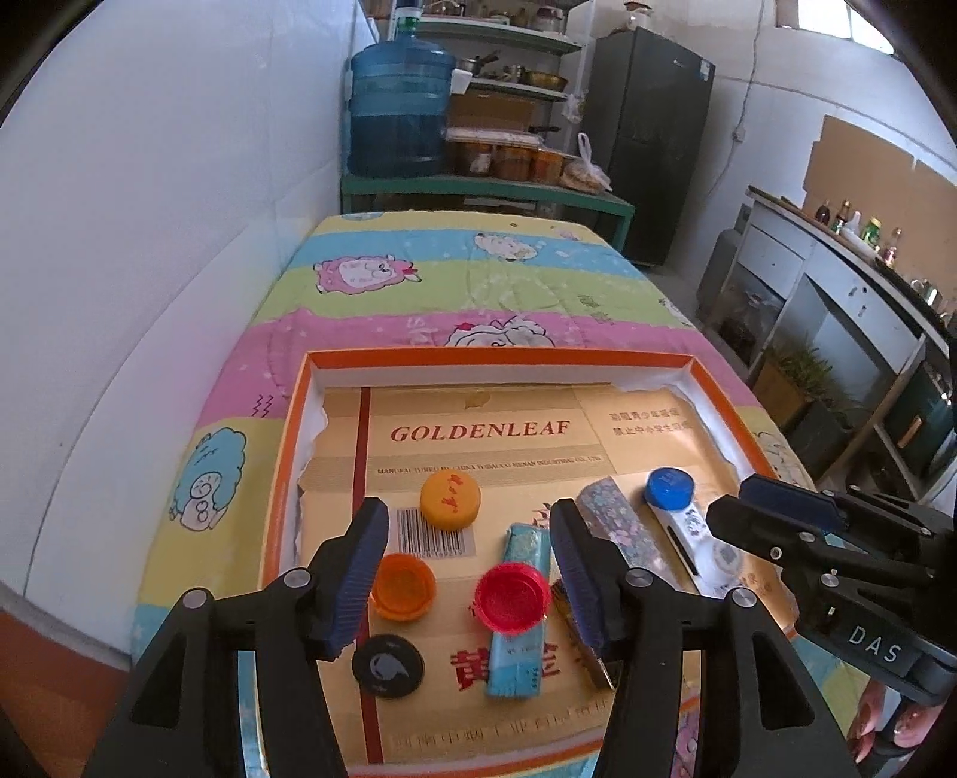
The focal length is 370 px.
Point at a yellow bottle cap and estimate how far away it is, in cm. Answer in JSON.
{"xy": [450, 498], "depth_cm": 17.3}
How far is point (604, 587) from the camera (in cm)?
7.4
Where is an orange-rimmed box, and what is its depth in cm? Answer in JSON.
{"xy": [347, 395], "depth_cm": 23.7}
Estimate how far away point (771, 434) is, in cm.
26.6
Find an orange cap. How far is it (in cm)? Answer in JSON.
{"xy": [404, 587], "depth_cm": 14.4}
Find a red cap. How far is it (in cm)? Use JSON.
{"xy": [513, 595], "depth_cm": 13.6}
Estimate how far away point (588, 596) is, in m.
0.076
